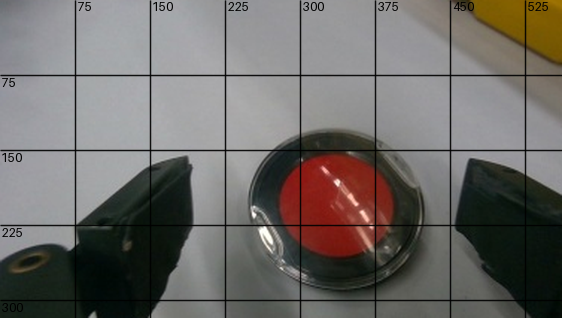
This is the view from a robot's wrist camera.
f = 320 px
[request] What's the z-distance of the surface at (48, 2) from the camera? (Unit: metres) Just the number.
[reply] 0.224
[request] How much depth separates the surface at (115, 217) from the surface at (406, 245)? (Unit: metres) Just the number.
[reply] 0.039
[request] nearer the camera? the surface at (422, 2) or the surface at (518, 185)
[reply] surface at (518, 185)
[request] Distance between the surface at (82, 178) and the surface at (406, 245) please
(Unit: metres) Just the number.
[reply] 0.131
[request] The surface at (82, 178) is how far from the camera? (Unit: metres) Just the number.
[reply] 0.139
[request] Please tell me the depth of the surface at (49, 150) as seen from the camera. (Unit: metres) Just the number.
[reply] 0.150
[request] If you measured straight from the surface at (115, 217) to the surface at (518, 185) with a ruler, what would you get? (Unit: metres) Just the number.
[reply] 0.087
